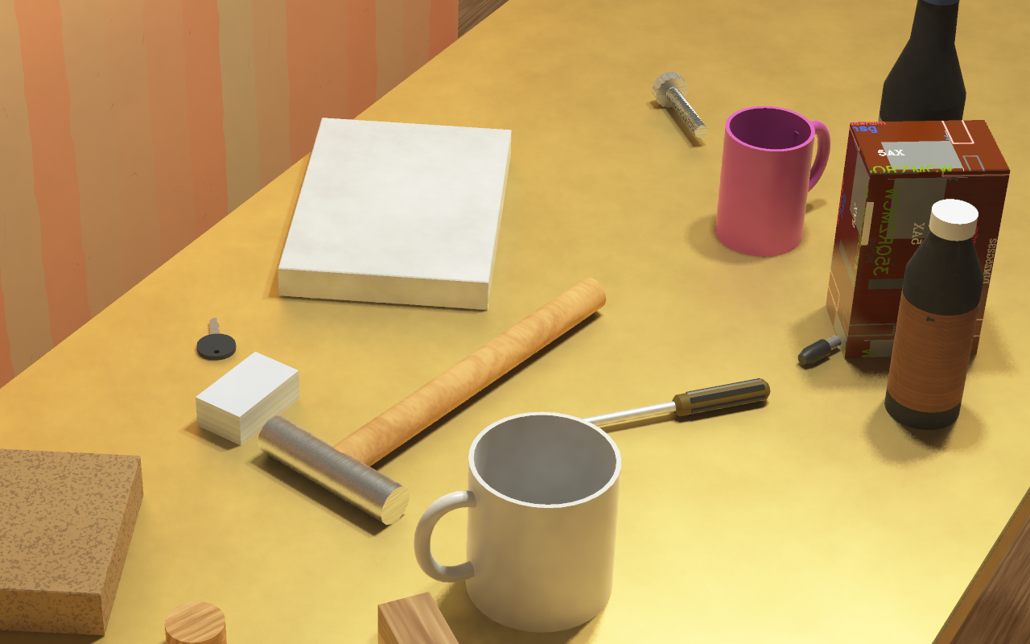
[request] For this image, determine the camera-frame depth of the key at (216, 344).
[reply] 1.58 m
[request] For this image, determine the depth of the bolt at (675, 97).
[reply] 1.85 m
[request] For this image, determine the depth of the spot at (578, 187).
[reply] 1.77 m
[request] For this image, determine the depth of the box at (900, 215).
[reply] 1.52 m
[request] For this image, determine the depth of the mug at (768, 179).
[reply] 1.66 m
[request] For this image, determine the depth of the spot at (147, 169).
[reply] 2.02 m
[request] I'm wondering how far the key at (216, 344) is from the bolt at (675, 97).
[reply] 0.48 m
